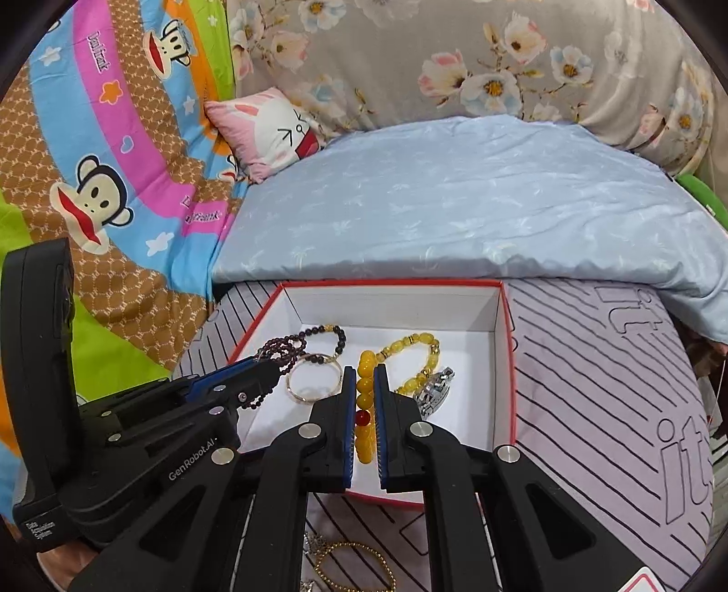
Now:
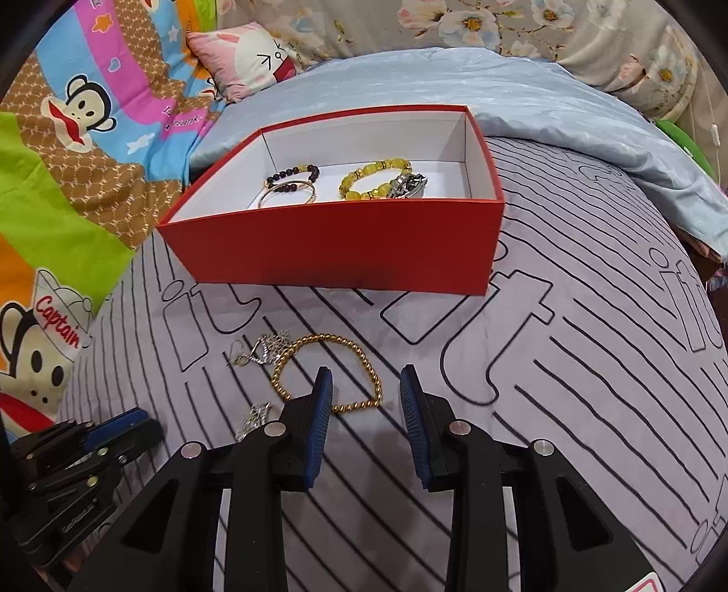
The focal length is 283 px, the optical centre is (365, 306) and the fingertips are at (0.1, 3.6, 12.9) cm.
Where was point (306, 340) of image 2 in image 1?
[341, 544]
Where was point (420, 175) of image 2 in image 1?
[448, 369]
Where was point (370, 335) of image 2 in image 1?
[391, 546]
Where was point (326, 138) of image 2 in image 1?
[353, 302]
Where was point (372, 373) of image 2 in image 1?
[391, 574]
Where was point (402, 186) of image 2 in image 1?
[429, 393]
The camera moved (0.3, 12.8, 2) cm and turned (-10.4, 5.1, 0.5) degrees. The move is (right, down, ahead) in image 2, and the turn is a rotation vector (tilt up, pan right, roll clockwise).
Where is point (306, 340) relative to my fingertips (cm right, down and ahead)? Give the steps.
Same point in image 1: (341, 544)
Lens distortion: too large to triangulate
Depth by eye ≈ 16.3 cm
Right of the camera = (x − centre x) × depth / focal length = (306 − 365) × 16.3 / 283 = -3.4 cm
Down from the camera = (y − centre y) × depth / focal length = (340 − 306) × 16.3 / 283 = 2.0 cm
Offset = (right, down, depth) − fingertips = (-3.4, 2.0, 16.3) − (0.1, 3.6, 12.9) = (-3.5, -1.6, 3.4) cm
If I closed now, would that point be between the fingertips? no
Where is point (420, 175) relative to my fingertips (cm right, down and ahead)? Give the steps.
Same point in image 1: (448, 369)
Lens distortion: too large to triangulate
Depth by eye ≈ 22.7 cm
Right of the camera ≈ 4.8 cm
Down from the camera ≈ -11.5 cm
Offset = (right, down, depth) − fingertips = (4.8, -11.5, 22.7) − (0.1, 3.6, 12.9) = (4.7, -15.1, 9.8) cm
If I closed now, would that point be between the fingertips? no
